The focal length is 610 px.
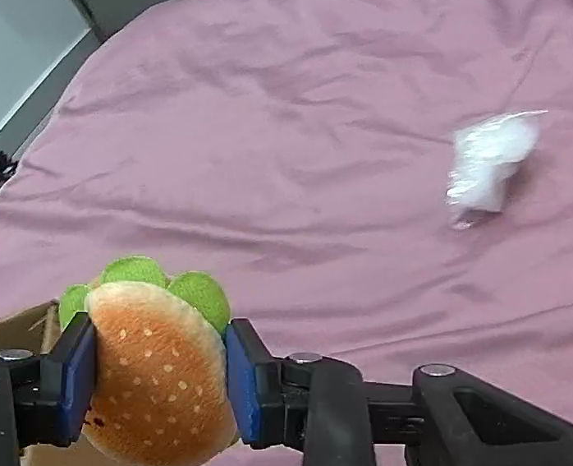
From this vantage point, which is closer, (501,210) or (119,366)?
(119,366)

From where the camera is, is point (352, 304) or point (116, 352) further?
point (352, 304)

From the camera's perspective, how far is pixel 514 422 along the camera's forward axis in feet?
0.28

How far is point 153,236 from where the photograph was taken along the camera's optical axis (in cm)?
44.6

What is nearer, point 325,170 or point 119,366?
point 119,366

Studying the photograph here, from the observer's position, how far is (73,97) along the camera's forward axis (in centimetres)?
62.5

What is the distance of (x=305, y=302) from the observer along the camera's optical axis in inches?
14.22

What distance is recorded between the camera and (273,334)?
0.35m

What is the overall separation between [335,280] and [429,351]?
0.263 ft

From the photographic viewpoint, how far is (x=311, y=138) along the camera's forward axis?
44.6 centimetres

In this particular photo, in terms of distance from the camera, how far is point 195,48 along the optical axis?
0.58 m

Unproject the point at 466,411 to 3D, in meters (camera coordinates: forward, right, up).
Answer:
(0.090, 0.029, -0.027)

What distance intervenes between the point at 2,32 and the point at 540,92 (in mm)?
1476

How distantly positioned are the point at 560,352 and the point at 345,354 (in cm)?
11.2

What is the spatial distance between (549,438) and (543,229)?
0.902ft

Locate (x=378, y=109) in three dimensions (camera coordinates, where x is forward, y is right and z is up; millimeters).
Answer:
(441, 69, 88)

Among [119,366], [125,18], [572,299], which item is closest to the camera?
[119,366]

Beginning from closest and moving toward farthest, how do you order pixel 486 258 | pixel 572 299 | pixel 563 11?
pixel 572 299
pixel 486 258
pixel 563 11

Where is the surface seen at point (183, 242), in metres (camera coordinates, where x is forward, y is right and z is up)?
(0.429, -0.072, -0.007)

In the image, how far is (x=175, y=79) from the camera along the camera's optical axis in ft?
1.85

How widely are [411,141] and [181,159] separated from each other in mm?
187

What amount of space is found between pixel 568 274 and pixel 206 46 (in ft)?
1.35

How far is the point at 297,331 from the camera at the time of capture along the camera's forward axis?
348 mm
